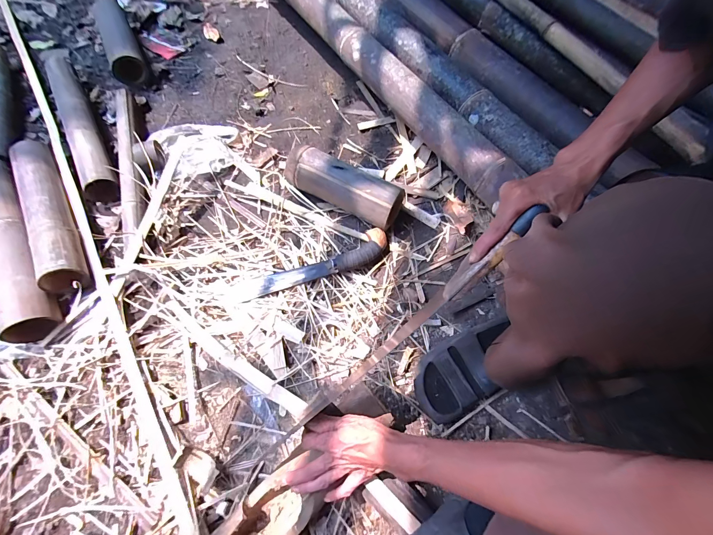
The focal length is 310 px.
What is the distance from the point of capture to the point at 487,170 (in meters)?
0.582

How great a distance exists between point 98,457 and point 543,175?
76.1 cm

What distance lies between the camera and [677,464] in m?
0.209

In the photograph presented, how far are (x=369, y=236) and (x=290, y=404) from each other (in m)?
0.352

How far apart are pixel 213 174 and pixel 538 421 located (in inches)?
32.78

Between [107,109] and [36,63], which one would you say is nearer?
[107,109]

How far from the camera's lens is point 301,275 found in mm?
614

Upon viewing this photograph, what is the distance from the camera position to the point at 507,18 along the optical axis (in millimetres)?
741

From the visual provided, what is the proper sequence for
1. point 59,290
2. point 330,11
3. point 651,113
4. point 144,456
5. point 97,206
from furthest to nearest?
point 330,11, point 97,206, point 59,290, point 144,456, point 651,113

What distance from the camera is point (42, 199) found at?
638 mm

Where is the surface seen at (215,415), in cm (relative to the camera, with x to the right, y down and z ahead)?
(-24.1, 25.4, 53.7)

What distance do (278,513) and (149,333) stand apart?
385 millimetres

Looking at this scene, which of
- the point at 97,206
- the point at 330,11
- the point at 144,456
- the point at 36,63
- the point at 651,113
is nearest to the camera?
the point at 651,113

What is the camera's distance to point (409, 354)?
22.73 inches

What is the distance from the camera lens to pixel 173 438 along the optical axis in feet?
1.652

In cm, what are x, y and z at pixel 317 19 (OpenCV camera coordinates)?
(-10.2, -65.4, 82.9)

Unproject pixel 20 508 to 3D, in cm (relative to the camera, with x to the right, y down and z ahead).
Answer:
(-51.3, 36.8, 48.1)

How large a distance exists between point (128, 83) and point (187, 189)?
41.9cm

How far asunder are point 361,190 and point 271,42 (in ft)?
2.303

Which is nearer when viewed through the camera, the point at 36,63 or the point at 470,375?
the point at 470,375

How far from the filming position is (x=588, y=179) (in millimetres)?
342

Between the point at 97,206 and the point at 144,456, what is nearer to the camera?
the point at 144,456

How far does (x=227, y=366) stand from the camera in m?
0.565
